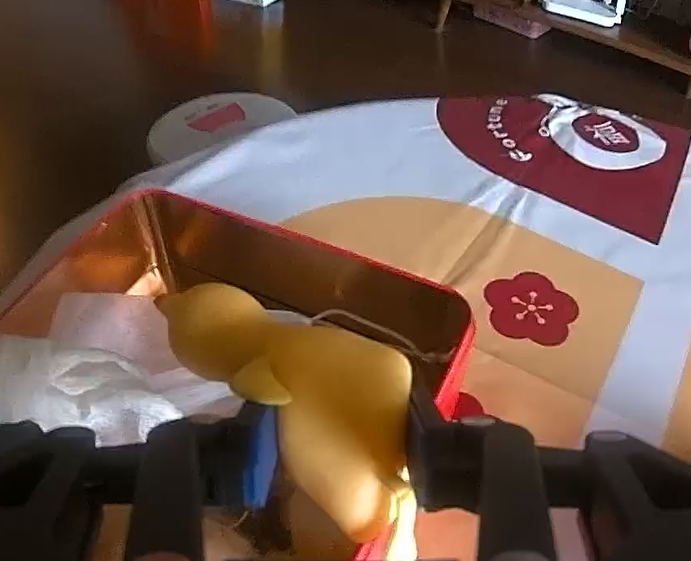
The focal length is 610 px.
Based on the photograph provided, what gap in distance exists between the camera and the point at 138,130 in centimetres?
139.9

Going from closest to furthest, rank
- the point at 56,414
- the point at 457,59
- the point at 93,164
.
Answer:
1. the point at 56,414
2. the point at 93,164
3. the point at 457,59

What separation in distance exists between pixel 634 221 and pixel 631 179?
5.0 cm

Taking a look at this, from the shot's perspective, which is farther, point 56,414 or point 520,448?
point 56,414

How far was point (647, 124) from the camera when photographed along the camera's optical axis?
18.66 inches

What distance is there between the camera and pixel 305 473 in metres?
0.129

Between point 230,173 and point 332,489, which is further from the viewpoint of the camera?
point 230,173

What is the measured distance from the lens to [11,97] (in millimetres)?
1570

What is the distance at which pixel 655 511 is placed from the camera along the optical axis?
0.209ft

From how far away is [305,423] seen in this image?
12.9 cm

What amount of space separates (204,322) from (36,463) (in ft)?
0.274

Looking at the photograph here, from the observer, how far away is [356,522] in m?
0.124

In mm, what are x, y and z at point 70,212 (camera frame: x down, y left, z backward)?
(-139, 582, -1189)

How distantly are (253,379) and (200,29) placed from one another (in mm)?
1917

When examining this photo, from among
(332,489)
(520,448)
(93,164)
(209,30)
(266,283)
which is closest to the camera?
(520,448)

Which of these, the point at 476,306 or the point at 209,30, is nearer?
the point at 476,306

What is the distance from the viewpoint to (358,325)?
28.8 centimetres

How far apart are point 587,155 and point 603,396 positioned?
219mm

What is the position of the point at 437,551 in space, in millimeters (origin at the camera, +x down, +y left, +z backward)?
(111, -37, -228)

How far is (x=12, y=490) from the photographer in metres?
0.074

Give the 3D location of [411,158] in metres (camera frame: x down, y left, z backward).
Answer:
(-0.087, -0.047, -0.425)

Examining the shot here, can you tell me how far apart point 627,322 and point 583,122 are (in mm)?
218

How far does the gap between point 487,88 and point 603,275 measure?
127.3cm
